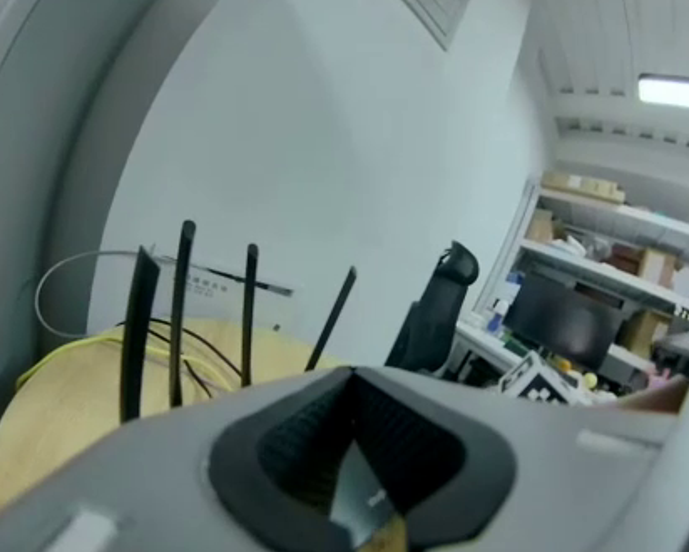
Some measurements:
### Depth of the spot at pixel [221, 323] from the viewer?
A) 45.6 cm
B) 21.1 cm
A) 45.6 cm

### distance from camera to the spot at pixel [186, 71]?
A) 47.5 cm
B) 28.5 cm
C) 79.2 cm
B) 28.5 cm

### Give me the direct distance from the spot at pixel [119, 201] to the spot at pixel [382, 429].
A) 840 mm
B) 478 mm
B) 478 mm

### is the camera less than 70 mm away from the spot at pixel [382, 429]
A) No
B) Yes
A) No

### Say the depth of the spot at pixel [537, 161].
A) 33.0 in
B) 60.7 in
B) 60.7 in

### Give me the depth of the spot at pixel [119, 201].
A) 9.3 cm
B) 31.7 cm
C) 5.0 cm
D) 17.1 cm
B) 31.7 cm

